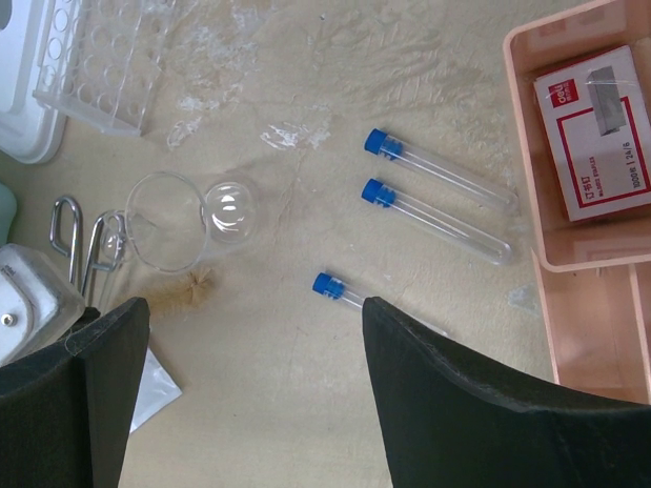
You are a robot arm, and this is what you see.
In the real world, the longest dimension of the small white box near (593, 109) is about 68 millimeters.
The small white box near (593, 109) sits 201 millimeters from the camera.
